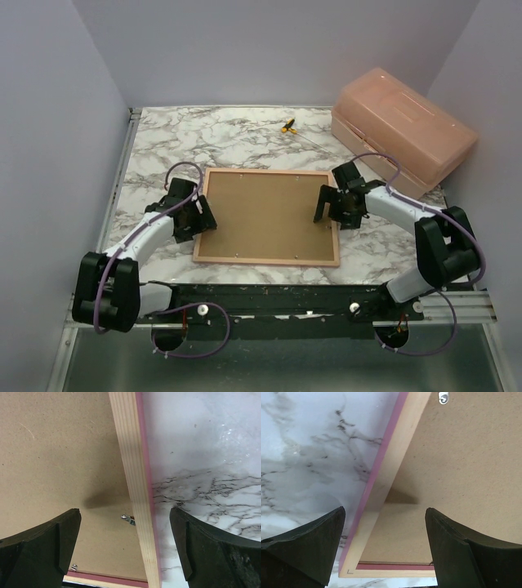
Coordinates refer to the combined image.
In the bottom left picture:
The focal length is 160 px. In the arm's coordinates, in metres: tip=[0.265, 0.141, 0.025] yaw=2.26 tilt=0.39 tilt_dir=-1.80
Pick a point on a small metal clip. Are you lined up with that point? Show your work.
Small metal clip: at (129, 519)
Where the gripper would land: (127, 506)
Error right in the picture ≈ 0.001 m
Error up in the picture ≈ -0.016 m
Picture right, in the arm's axes = (cos(yaw), sin(yaw)) = (cos(2.26), sin(2.26)) = (-0.636, 0.772)
Picture up, in the arm's axes = (-sin(yaw), cos(yaw)) = (-0.772, -0.636)
Move = error right * picture right + error up * picture up = 0.001 * (-0.636, 0.772) + (-0.016) * (-0.772, -0.636) = (0.012, 0.011) m
Target = tip + move = (0.265, 0.141) + (0.012, 0.011) = (0.277, 0.152) m
Distance to move = sqrt(0.012^2 + 0.011^2) = 0.016 m
Lined up (within 0.02 m)? 0.016 < 0.02, so yes
